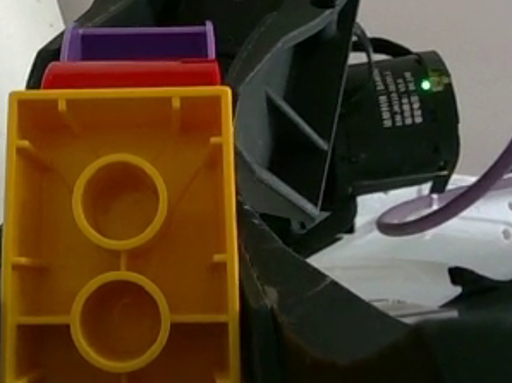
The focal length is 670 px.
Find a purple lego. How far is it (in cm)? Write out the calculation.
Location: (110, 42)
Edge pixels: (62, 43), (213, 41)
Size in pixels = √((213 - 62)² + (43 - 41)²) = 151 px
Physical size ≈ 3.3 cm
Depth = focal length · physical size / size in pixels = 670 · 3.3 / 151 = 14.6 cm
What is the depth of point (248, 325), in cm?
9.0
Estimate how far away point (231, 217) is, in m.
0.102
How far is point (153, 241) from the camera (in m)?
0.102
